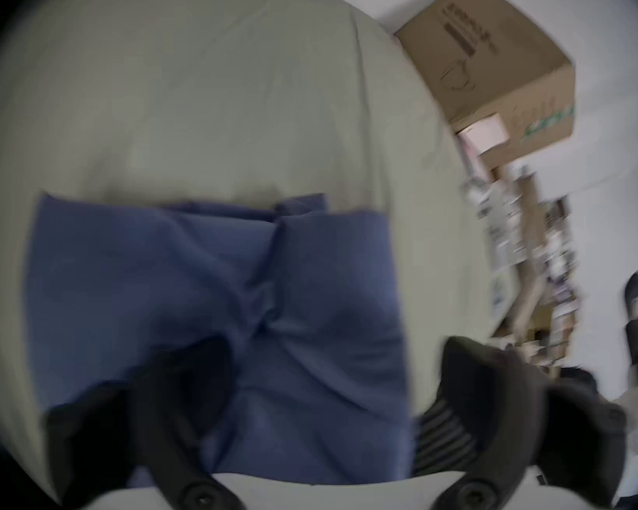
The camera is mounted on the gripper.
[INFO] nearer the camera, the surface at x=156, y=335 or the surface at x=408, y=179: the surface at x=156, y=335
[INFO] nearer the camera, the surface at x=410, y=137 or the surface at x=386, y=193: the surface at x=386, y=193
[INFO] nearer the camera, the surface at x=448, y=118 or the surface at x=378, y=106: the surface at x=378, y=106
[INFO] the surface at x=297, y=65 z-depth: 7 inches
[INFO] est. distance the surface at x=448, y=118 to the surface at x=378, y=106: 18 inches
[INFO] point-to-point distance the surface at x=410, y=137–the surface at x=386, y=193: 6 inches
